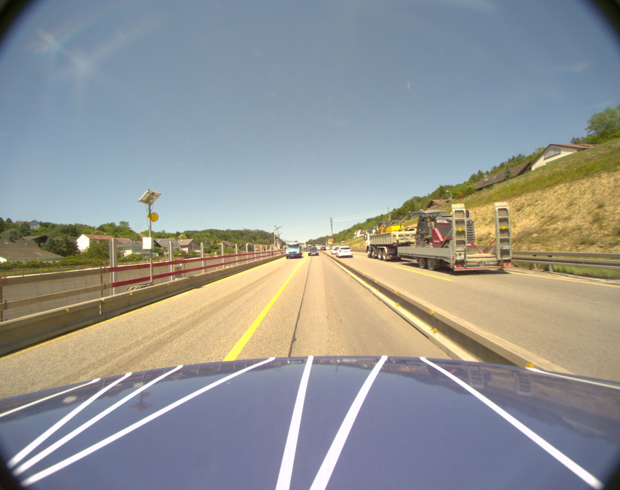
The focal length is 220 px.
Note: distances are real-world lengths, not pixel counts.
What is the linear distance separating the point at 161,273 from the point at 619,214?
5978cm

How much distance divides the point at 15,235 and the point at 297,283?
303 ft

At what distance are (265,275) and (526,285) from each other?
459 inches

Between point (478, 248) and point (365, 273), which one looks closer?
point (478, 248)

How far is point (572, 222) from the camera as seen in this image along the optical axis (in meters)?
13.9

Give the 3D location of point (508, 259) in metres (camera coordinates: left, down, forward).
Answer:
(-8.34, 0.50, 9.21)

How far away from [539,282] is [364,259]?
1491 cm

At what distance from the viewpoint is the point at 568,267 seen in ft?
27.3

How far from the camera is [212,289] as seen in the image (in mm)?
9292

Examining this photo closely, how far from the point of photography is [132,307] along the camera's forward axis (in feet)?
19.7

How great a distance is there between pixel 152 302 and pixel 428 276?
11.1 metres

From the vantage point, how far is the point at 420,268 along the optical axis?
45.6 feet

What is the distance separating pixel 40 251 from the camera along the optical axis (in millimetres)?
53885

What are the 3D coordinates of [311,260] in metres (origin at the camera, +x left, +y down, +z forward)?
(-0.05, 1.51, 25.32)

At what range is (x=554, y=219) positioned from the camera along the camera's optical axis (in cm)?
1539

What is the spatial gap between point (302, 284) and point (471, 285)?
6510 millimetres

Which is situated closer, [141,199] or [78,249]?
[141,199]

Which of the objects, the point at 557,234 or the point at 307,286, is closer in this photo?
the point at 307,286

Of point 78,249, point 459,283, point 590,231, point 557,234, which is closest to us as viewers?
point 459,283

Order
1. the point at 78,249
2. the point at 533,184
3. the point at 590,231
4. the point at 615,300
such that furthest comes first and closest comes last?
the point at 78,249 → the point at 533,184 → the point at 590,231 → the point at 615,300

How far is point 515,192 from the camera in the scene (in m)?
23.5

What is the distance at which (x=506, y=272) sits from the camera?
336 inches

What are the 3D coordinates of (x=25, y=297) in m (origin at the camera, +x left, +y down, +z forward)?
(32.08, 5.62, 24.45)
